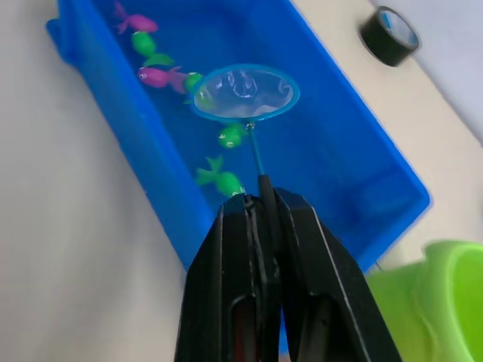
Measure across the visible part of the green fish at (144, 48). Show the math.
Real span ≈ 3.3 cm
Edge pixels: (132, 35), (159, 64)
Apparent span = sqrt((159 - 132)^2 + (64 - 35)^2) = 40 px
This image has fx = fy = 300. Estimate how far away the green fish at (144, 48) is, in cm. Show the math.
Distance = focal length * real span / apparent span = 300 * 3.3 / 40 = 24.8 cm
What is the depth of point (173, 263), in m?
0.213
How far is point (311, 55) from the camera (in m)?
0.271
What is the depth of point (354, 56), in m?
0.460
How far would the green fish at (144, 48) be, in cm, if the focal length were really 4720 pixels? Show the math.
Distance = focal length * real span / apparent span = 4720 * 3.3 / 40 = 389.4 cm
